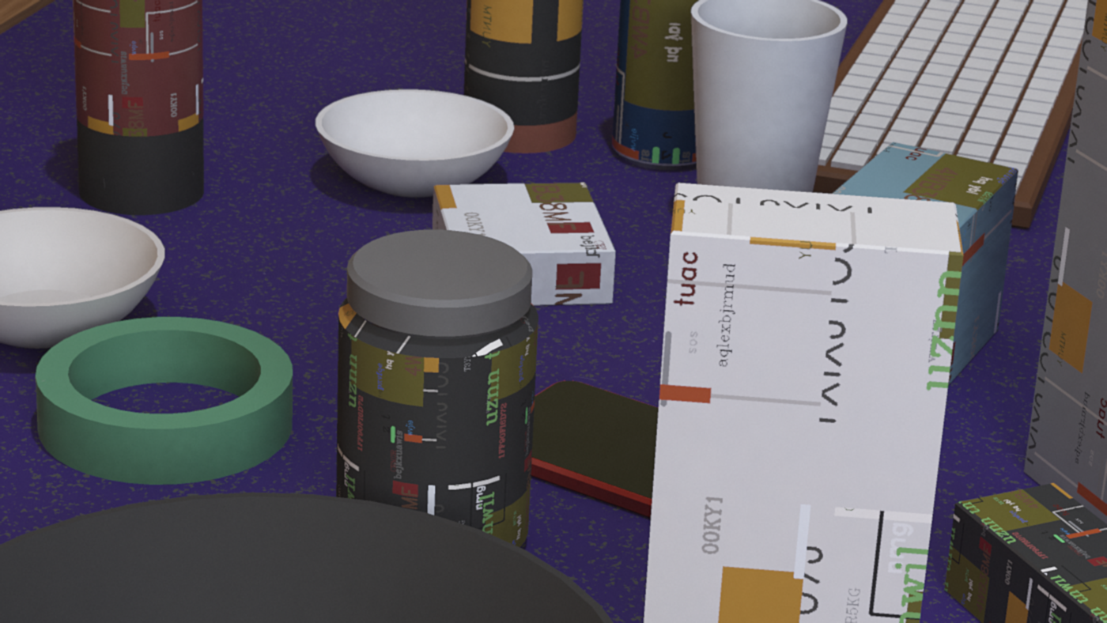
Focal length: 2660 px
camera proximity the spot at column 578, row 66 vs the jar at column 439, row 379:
The jar at column 439, row 379.
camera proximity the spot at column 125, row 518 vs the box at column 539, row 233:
The spot at column 125, row 518.
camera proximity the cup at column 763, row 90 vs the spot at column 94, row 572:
The spot at column 94, row 572.
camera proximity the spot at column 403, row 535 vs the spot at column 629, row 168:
The spot at column 403, row 535.
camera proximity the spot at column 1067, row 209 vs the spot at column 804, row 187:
The spot at column 1067, row 209.
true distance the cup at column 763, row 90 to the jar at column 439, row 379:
34.3 centimeters.
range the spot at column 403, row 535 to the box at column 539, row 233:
30.2 centimeters.
